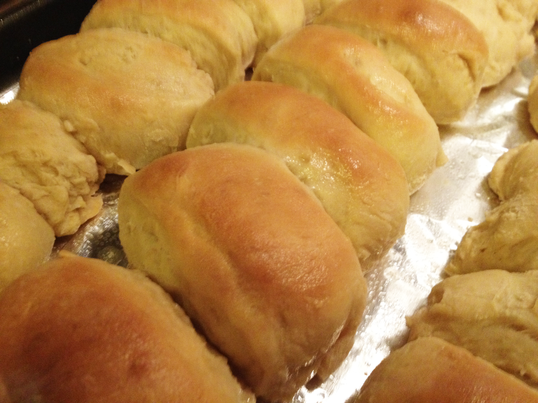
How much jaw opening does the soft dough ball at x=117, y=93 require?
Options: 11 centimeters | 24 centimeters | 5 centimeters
5 centimeters
